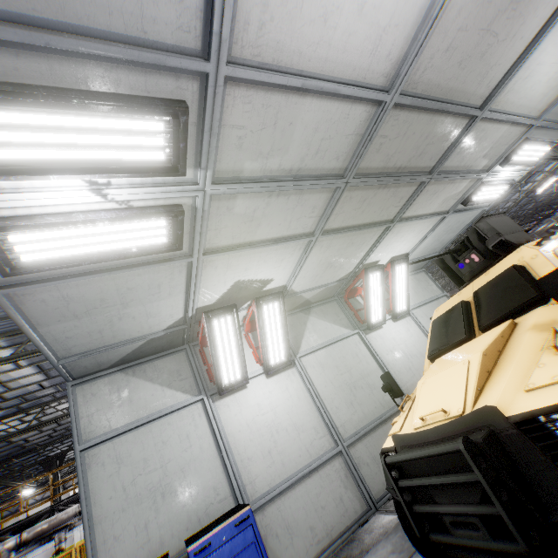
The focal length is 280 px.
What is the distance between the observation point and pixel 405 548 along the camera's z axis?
10.9 feet

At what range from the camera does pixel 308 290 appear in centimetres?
634

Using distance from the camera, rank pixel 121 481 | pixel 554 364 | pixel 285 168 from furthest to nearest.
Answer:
pixel 121 481 → pixel 285 168 → pixel 554 364

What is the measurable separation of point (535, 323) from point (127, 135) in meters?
3.39

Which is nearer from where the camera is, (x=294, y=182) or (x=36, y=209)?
(x=36, y=209)

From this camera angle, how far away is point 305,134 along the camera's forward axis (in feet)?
9.68

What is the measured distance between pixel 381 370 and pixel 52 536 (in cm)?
1957

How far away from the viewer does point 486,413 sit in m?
1.66

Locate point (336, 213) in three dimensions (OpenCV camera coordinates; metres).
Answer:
(0.90, -1.04, 4.41)

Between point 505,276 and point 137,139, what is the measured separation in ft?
11.4

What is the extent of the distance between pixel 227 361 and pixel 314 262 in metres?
2.47

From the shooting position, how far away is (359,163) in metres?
3.63

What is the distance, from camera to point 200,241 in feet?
11.2

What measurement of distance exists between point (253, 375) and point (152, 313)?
94.1 inches

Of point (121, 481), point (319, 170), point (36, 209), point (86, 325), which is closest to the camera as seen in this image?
point (36, 209)

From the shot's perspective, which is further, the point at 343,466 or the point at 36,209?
the point at 343,466

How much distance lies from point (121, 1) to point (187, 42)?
0.40 metres

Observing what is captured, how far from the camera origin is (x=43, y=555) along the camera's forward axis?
26297mm

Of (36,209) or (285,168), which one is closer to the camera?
(36,209)

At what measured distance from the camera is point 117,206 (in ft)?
8.55

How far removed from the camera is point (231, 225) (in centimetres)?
352

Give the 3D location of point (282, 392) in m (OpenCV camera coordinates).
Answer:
(0.06, 2.28, 5.58)

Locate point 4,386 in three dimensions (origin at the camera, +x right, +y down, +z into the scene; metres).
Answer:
(-11.97, 4.70, 12.18)
